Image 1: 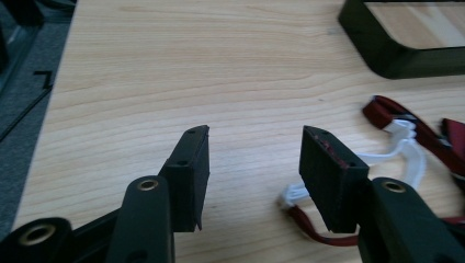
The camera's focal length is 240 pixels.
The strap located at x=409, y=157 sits 6in from the camera.
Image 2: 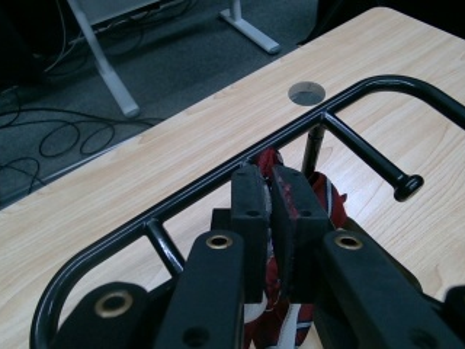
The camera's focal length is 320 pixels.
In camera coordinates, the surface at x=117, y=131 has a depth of 53in.
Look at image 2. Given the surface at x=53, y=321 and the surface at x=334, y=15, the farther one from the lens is the surface at x=334, y=15.
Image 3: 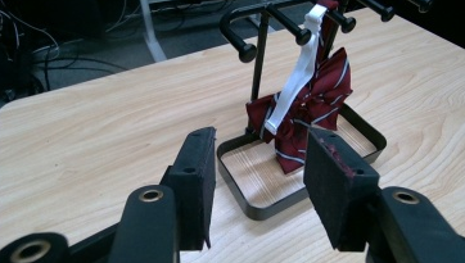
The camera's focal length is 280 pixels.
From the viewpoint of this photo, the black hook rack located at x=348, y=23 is 8in away.
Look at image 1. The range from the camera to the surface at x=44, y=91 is 38in.
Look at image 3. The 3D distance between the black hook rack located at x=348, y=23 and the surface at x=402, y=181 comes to 9in.
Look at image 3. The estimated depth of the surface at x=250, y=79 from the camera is 18in.
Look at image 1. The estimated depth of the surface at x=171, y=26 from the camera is 8in.
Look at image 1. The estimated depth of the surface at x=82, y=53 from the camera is 7in.
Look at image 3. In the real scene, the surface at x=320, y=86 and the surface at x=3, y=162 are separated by 16in, point to point.
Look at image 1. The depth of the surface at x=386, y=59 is 7in.
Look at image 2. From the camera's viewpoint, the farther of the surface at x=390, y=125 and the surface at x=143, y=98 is the surface at x=143, y=98.
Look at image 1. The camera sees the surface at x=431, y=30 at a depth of 9in.
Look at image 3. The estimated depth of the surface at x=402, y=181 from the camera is 13in.
